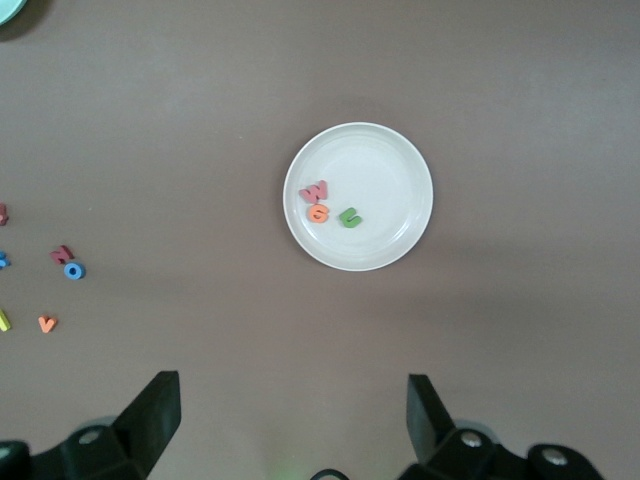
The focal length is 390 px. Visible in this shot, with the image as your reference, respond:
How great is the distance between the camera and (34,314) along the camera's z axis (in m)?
0.586

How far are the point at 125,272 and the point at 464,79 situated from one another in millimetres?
544

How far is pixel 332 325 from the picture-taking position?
1.913 ft

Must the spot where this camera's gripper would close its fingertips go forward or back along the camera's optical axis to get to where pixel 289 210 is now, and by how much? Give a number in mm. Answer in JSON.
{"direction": "forward", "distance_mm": 357}

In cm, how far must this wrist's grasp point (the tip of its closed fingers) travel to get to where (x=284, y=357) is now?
45.2

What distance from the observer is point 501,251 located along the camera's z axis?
21.70 inches

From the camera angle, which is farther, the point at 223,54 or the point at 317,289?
the point at 317,289

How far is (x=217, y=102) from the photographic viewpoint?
1.672 feet

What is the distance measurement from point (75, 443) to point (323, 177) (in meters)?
0.452

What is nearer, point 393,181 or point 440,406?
point 440,406

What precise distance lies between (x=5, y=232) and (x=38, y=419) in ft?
1.036

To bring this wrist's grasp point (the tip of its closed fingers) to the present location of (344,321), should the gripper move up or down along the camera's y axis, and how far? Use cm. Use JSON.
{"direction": "down", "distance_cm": 6.0}

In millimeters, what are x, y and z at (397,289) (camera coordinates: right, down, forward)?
(110, 70, 568)

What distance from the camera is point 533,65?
0.493 meters

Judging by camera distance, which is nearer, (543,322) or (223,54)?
(223,54)

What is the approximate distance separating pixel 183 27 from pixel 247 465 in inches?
26.46

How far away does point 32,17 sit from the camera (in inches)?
19.26

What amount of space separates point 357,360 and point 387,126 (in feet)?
1.141

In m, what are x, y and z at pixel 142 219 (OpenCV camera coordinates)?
(-0.256, -0.031, 0.548)

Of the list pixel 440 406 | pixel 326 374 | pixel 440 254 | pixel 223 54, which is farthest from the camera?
pixel 326 374

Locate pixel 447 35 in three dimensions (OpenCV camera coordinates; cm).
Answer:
(15.8, -26.1, 48.7)

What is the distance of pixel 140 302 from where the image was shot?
0.580 metres

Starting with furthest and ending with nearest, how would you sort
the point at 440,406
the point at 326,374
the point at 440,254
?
the point at 326,374
the point at 440,254
the point at 440,406

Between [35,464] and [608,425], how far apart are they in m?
0.777

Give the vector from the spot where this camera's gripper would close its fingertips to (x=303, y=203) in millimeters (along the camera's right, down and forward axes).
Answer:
(-15, -112, 368)

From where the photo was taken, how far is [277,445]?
2.090 ft

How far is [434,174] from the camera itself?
0.528 meters
